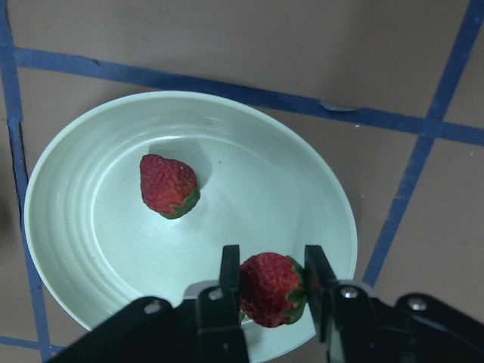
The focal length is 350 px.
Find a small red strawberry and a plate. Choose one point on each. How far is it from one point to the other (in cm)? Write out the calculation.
Small red strawberry: at (170, 192), depth ≈ 19.2 cm
Plate: at (104, 252), depth ≈ 23.7 cm
Offset across the image ≈ 6.8 cm
Depth offset = 23.7 − 19.2 = 4.5 cm
Total distance = √(offset across the image² + depth offset²) = √(6.8² + 4.5²) = 8.2 cm
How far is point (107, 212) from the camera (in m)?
0.224
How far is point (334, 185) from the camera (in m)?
0.188
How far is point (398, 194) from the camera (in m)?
0.216
